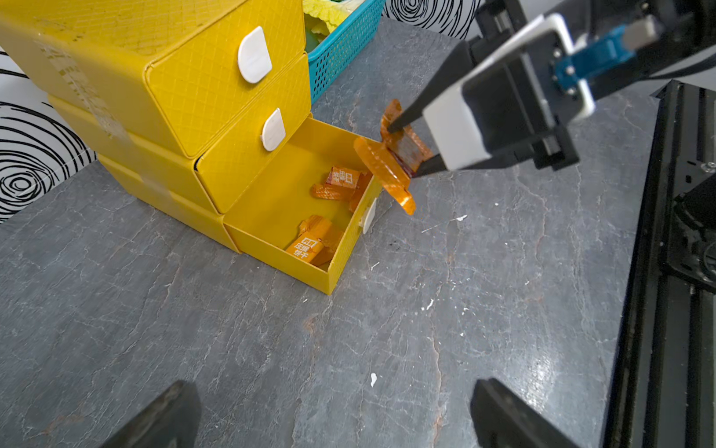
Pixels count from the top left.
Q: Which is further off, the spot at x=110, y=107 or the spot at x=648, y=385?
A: It would be the spot at x=648, y=385.
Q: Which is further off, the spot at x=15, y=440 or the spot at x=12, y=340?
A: It would be the spot at x=12, y=340.
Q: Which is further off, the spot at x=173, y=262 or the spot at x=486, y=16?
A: It would be the spot at x=173, y=262.
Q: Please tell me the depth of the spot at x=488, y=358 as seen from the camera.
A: I'd say 0.311 metres.
